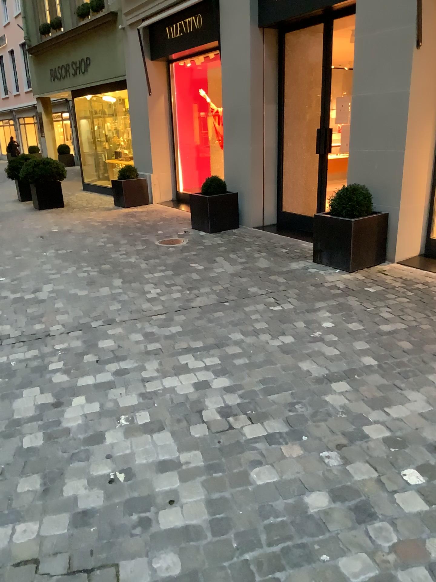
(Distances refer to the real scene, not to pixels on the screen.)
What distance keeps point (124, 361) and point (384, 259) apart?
2996mm

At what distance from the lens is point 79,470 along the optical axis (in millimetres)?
2012

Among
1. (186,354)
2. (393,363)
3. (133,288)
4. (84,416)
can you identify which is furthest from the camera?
(133,288)

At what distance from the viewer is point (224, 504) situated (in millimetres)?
1787

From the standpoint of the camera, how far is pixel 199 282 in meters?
4.49

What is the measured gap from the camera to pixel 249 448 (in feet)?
6.89

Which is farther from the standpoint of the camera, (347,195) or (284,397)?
(347,195)

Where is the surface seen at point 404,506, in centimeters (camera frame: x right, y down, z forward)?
(68, 80, 174)

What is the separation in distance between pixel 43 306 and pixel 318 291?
7.61 feet

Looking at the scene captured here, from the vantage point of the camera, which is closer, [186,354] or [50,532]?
[50,532]

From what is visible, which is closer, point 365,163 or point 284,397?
point 284,397

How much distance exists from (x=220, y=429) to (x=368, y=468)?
671 millimetres

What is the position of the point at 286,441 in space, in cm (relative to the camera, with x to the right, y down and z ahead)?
(31, 69, 213)

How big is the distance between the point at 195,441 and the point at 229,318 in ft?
4.97

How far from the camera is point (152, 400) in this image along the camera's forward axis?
252 cm

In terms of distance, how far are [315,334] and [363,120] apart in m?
2.58

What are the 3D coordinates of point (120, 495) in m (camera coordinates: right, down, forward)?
(-0.37, 0.81, 1.86)

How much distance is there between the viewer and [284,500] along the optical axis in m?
1.79

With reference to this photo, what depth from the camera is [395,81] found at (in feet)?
14.4

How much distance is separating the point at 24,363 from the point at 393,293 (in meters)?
2.83

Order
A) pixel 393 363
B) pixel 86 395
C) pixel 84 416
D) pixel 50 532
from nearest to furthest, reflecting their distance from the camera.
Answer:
pixel 50 532
pixel 84 416
pixel 86 395
pixel 393 363

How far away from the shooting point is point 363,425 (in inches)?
87.3

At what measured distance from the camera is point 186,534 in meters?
1.67
